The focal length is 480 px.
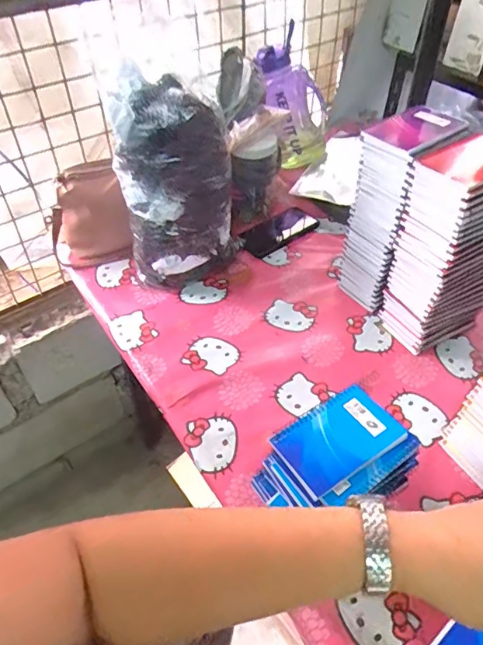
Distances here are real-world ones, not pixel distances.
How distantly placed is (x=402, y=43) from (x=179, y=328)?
0.959 m

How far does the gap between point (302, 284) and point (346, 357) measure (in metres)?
0.177

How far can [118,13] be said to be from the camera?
818mm

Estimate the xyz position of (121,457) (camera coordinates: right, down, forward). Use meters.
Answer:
(-0.335, 0.376, 1.348)

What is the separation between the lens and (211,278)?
84.3cm

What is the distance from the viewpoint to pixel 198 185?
2.411 ft

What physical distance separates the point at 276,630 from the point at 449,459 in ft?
2.349

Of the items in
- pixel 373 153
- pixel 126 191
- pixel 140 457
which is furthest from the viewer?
pixel 140 457

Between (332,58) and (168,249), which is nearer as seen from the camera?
(168,249)

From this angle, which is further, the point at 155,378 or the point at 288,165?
the point at 288,165

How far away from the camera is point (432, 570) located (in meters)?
0.289

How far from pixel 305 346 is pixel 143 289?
299mm

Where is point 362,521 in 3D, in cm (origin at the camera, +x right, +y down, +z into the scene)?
(7.7, 12.7, 30.9)

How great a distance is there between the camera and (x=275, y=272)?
87.7 centimetres

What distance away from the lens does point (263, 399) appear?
0.690 meters

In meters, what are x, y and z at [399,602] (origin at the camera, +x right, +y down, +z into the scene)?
(0.167, 0.296, 0.510)

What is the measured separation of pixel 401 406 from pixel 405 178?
31.0 centimetres

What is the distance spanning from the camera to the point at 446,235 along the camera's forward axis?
60.8 centimetres

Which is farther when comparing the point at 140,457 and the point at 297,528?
the point at 140,457

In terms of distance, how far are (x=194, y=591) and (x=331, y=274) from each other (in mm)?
649

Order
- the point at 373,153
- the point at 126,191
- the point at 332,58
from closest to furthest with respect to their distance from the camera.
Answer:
the point at 373,153 → the point at 126,191 → the point at 332,58

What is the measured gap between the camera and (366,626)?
1.628 feet

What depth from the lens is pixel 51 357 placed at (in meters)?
1.074
